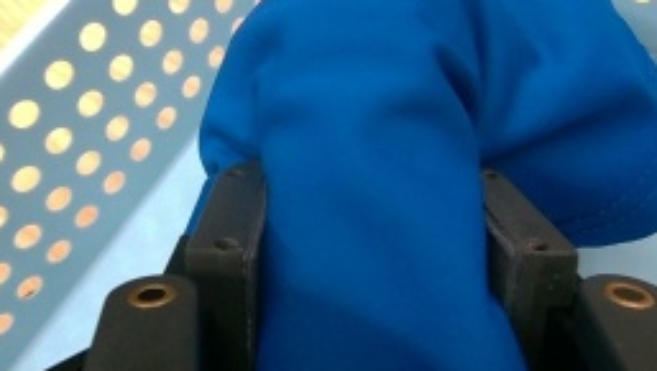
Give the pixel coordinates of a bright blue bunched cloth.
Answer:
(440, 116)

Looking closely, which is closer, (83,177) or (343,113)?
(343,113)

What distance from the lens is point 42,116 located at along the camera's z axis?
0.159 m

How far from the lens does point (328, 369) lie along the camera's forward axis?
6.7 centimetres

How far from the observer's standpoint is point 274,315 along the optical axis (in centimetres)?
7.2

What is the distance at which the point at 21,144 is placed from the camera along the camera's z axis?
15.7cm

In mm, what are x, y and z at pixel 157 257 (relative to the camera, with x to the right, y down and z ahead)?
(-63, 26, 203)

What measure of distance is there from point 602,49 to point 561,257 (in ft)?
0.130

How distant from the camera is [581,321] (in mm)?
69

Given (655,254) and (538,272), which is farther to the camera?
(655,254)

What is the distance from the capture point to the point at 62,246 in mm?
188

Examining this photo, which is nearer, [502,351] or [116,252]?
[502,351]

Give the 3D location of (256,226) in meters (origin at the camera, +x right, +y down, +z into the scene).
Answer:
(-0.010, 0.005, 0.075)

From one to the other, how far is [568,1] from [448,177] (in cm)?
4.4

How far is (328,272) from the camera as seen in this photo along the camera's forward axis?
0.232 feet

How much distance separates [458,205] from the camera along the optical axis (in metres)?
0.075

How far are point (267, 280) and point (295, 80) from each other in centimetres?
2.9

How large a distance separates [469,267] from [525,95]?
33 millimetres
